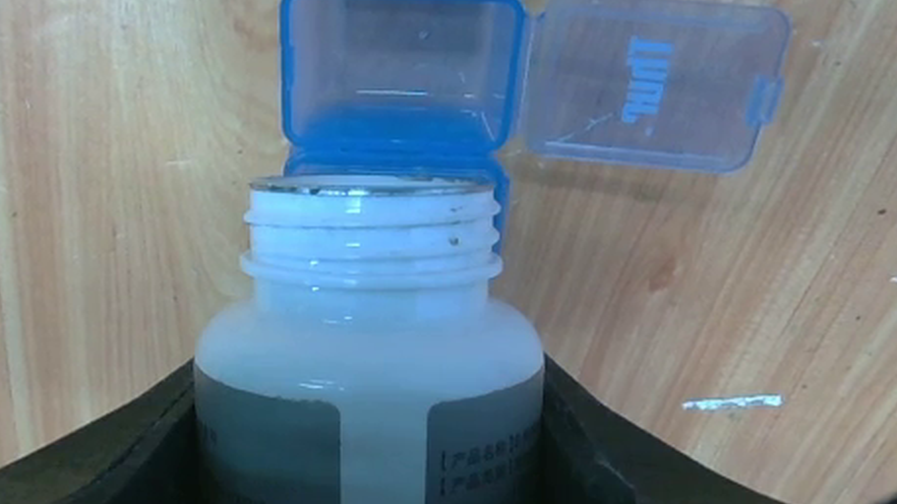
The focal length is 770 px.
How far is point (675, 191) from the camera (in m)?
0.162
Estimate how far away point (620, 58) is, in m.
0.123
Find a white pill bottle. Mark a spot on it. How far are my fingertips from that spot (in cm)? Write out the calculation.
Where the fingertips would meet: pixel (376, 360), depth ≈ 14.9 cm
White pill bottle: pixel (368, 392), depth ≈ 8.8 cm
Ahead = object depth - fingertip depth = 8.8 - 14.9 = -6.1 cm
Right of the fingertips ≈ 0.2 cm
Down from the fingertips ≈ -0.4 cm
Total distance = √(ahead² + right² + down²) = √((-6.1)² + 0.2² + (-0.4)²) = 6.1 cm
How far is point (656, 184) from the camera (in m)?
0.161
